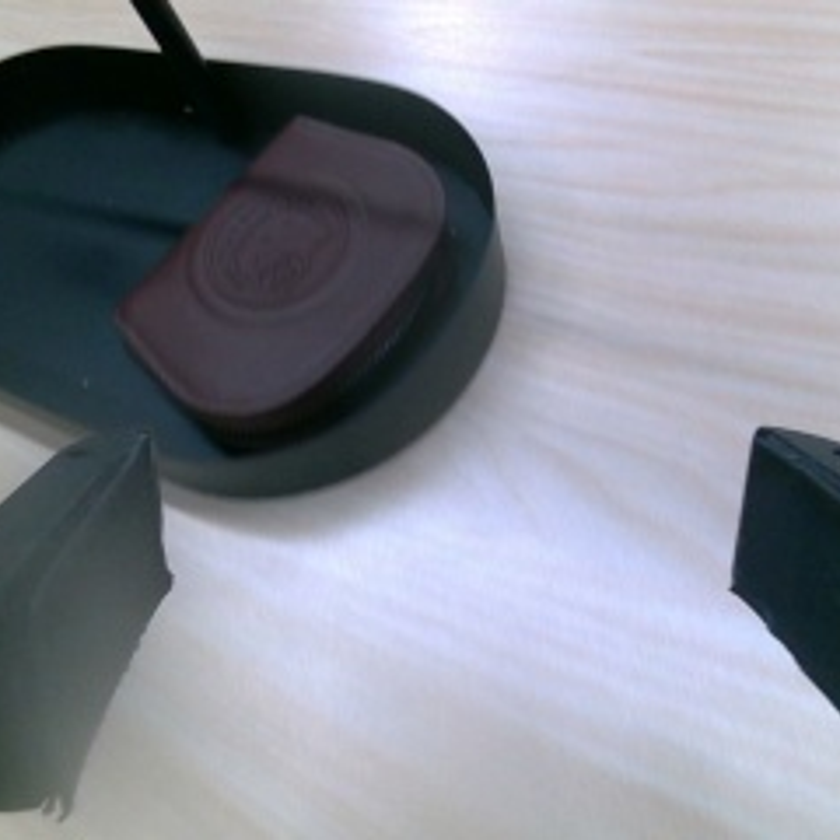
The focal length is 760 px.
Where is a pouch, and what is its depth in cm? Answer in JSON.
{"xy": [295, 267], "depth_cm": 23.7}
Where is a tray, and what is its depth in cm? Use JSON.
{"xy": [463, 362], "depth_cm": 22.6}
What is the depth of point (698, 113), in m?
0.261
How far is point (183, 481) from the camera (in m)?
0.238
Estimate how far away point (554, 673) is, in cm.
19.1
